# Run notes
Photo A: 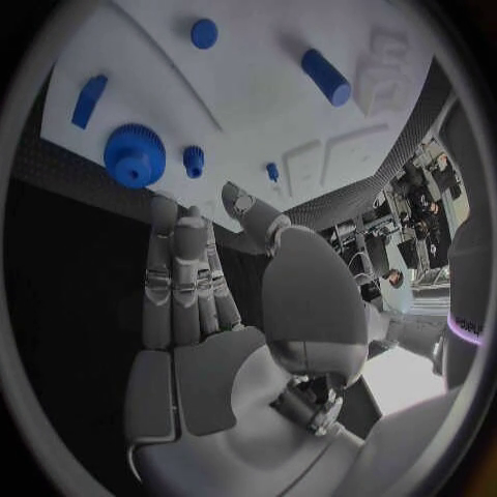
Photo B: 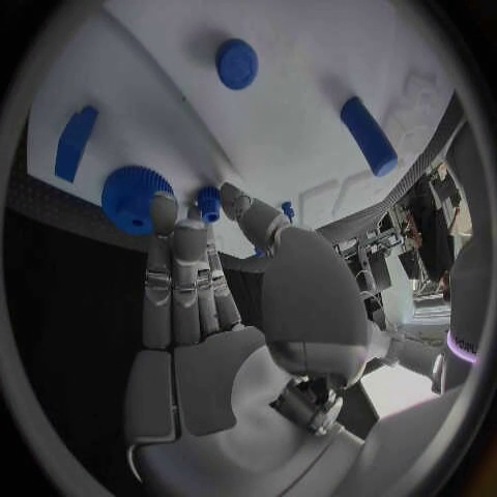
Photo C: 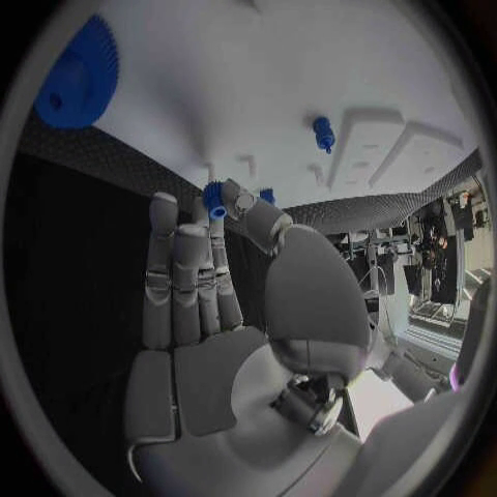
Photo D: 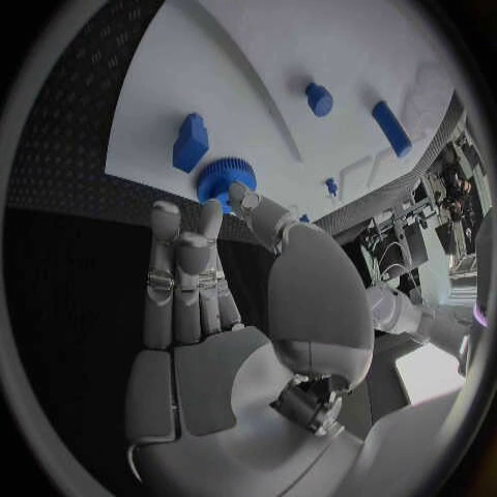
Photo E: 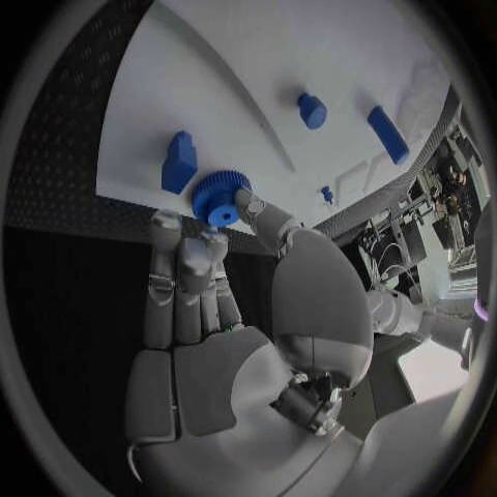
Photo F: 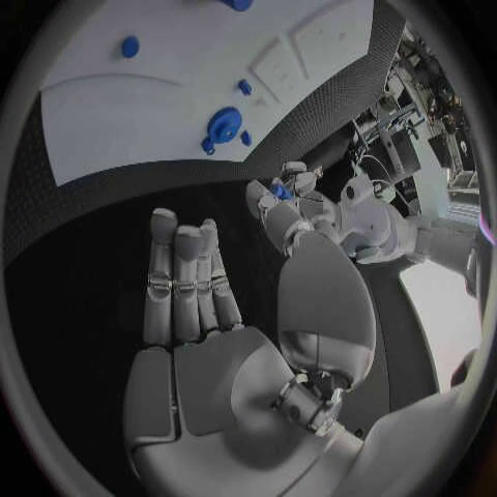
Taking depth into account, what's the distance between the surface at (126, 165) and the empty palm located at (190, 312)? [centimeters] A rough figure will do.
It's about 20 centimetres.

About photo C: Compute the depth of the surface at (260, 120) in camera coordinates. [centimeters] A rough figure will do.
I'd say 8 centimetres.

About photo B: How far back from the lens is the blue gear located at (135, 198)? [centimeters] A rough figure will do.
About 8 centimetres from the camera.

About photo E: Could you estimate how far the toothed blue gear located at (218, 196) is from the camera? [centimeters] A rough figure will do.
Roughly 11 centimetres from the viewpoint.

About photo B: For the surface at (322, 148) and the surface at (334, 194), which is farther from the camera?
The surface at (334, 194) is further away.

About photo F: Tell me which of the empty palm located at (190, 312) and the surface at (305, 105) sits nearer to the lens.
The empty palm located at (190, 312) is the nearer one.

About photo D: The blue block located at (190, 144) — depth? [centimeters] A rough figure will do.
The blue block located at (190, 144) sits about 6 centimetres away.

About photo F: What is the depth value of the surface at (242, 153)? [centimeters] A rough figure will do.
Approximately 33 centimetres.

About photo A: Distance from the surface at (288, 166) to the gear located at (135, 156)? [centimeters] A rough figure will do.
About 18 centimetres.

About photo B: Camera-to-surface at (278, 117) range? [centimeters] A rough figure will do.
Looks like 6 centimetres.

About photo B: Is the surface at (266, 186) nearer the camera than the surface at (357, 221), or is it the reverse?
That's the surface at (266, 186).

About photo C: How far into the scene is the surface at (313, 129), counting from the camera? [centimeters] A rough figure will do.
Roughly 8 centimetres from the viewpoint.

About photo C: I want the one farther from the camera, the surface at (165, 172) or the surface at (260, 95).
I'd go with the surface at (165, 172).

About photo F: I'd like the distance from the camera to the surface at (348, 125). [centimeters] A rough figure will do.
82 centimetres, roughly.

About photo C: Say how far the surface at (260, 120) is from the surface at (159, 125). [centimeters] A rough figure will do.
approx 7 centimetres

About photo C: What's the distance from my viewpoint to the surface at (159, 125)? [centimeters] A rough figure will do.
Close to 7 centimetres.

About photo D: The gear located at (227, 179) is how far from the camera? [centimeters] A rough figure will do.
The camera is 12 centimetres from the gear located at (227, 179).

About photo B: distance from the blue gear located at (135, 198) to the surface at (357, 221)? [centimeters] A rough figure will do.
Estimated: 50 centimetres.

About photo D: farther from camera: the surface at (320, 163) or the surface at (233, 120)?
That would be the surface at (320, 163).

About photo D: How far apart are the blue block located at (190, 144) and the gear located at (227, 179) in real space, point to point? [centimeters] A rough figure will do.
Close to 5 centimetres.

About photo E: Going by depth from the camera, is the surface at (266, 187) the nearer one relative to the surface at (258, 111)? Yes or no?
no

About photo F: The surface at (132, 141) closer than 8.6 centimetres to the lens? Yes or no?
no

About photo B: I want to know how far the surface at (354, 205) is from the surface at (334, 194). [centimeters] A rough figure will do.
It comes to 11 centimetres.

